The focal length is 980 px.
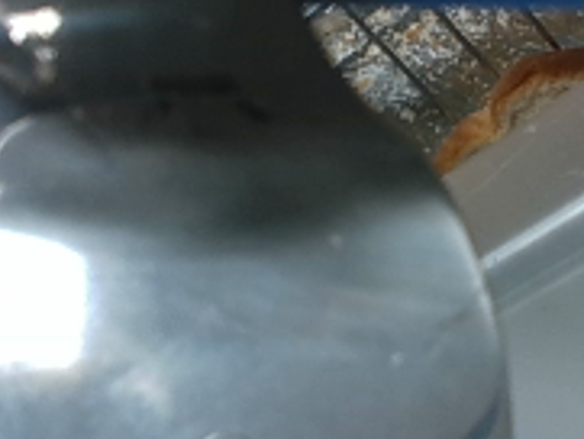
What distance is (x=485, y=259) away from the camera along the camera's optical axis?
16.7 centimetres

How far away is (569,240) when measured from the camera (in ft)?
0.526

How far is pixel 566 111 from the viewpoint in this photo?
166 millimetres

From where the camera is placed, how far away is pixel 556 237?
6.34 inches

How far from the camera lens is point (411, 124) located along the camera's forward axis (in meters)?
0.355

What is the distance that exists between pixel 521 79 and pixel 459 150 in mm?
27

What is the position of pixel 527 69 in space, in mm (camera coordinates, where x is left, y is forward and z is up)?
(-61, 253, 39)

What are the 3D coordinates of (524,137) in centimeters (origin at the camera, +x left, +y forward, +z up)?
(-4.1, 17.1, 1.4)

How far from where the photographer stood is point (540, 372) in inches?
6.94

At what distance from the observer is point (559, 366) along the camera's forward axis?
0.175m

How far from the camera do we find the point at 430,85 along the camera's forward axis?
0.344 meters

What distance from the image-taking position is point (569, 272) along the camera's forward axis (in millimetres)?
163

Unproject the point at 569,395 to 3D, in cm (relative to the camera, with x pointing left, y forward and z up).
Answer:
(-5.1, 17.9, -3.2)
